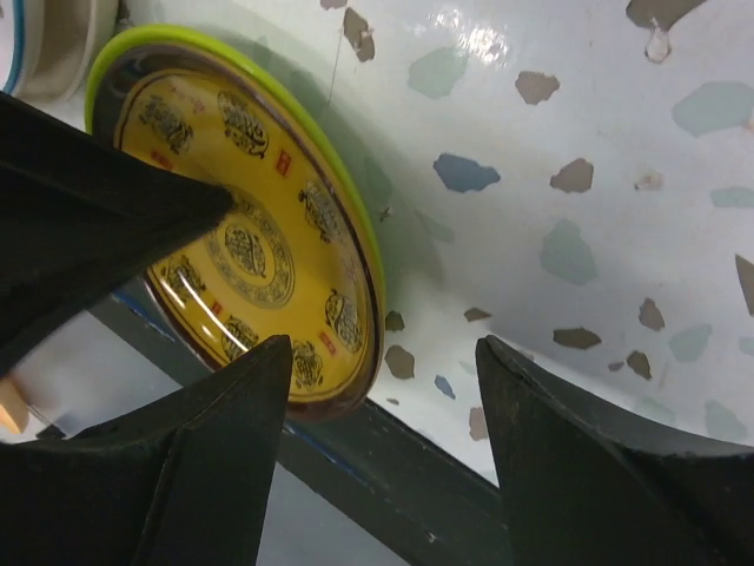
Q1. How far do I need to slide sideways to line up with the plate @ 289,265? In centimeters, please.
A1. left by 3.6 centimeters

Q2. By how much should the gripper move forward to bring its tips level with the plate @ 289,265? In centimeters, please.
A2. 4.0 centimeters

